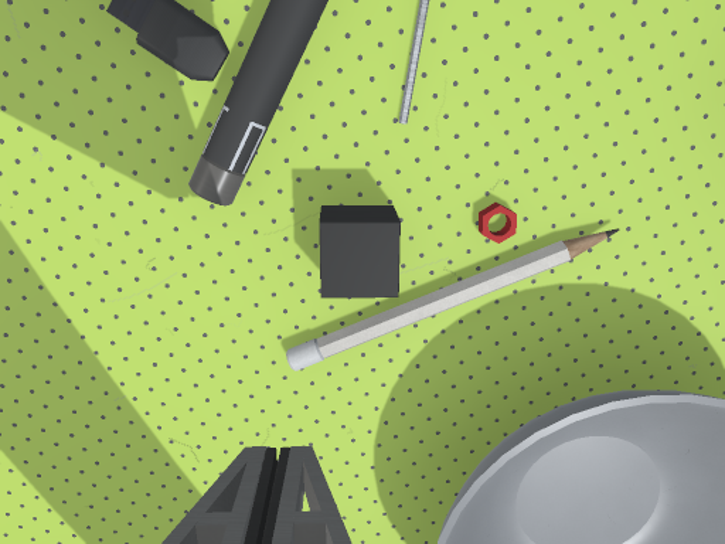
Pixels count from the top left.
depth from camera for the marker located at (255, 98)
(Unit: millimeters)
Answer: 189 mm.
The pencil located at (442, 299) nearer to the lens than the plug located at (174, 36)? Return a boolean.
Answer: False
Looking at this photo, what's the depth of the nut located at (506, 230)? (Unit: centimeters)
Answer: 21.9 cm.
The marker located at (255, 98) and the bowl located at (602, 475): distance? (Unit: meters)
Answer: 0.216 m.
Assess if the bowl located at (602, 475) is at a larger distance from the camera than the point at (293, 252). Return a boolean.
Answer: True
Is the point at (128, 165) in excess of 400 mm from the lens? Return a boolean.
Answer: False
